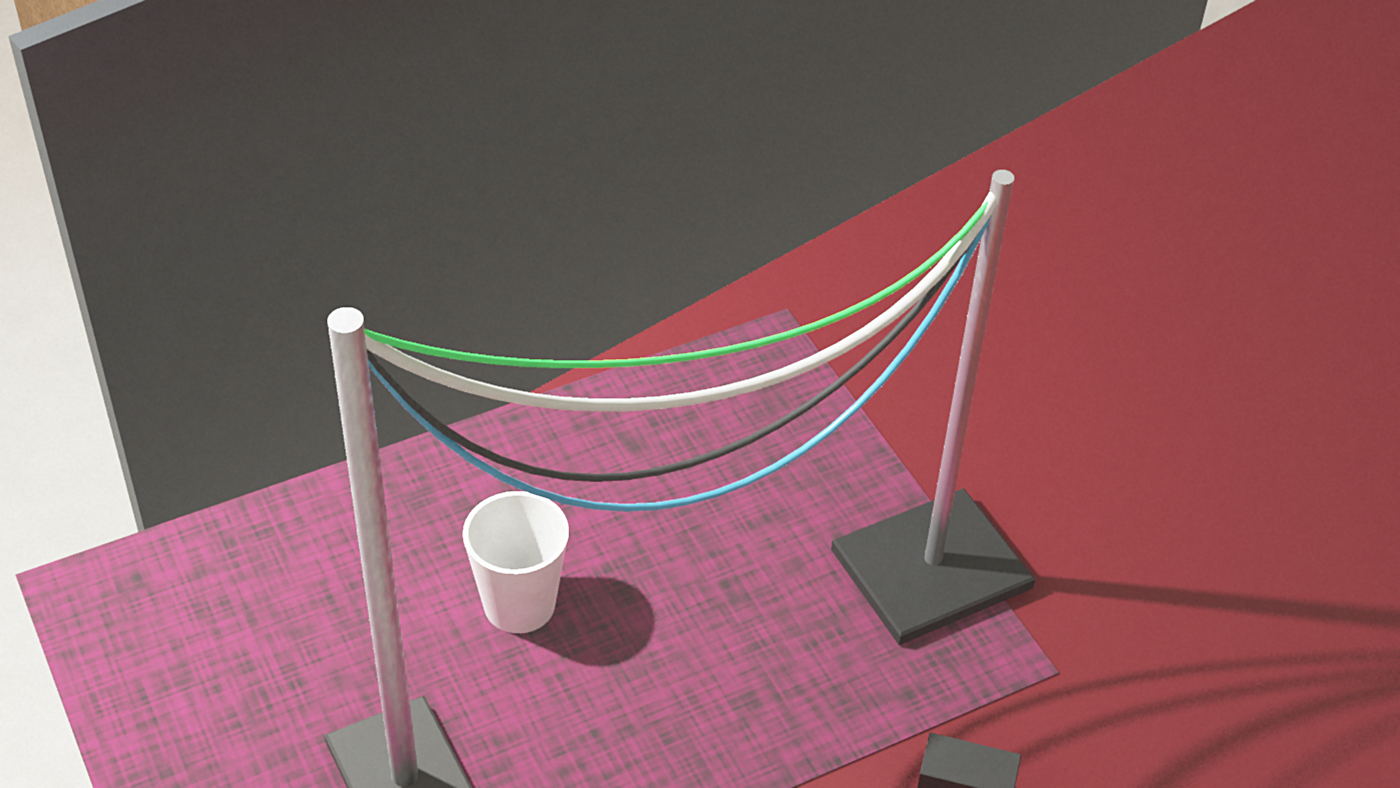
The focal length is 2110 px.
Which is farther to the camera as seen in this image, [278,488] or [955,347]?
[955,347]

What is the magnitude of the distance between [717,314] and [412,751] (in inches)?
20.17

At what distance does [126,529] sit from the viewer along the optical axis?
2469mm

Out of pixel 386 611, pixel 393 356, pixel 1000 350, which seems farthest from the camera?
pixel 1000 350

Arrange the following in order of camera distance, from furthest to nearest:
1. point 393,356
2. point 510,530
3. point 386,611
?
point 510,530
point 386,611
point 393,356

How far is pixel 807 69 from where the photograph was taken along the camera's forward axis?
218.8 cm

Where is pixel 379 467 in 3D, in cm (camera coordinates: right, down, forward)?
(-18.0, 4.1, 118.4)

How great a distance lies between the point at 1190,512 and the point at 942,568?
21.3cm

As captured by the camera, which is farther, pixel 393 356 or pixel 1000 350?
pixel 1000 350

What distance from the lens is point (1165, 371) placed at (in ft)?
5.656

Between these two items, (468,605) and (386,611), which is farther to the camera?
(468,605)

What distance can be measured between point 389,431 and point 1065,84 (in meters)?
0.965

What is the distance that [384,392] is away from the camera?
81.22 inches

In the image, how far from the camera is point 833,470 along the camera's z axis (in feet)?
5.374

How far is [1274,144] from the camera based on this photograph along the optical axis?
6.308 ft

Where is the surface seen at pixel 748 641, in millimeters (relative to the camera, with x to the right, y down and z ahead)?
(35, 179, 1525)

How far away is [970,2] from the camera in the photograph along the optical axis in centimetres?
230.7

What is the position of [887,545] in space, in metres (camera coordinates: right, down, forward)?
(0.140, 0.113, 1.570)

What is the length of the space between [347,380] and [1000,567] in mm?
616

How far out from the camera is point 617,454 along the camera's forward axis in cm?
164.2

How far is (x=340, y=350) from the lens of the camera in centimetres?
110.5

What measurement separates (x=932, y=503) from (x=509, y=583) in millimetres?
341

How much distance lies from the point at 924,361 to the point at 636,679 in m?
0.394
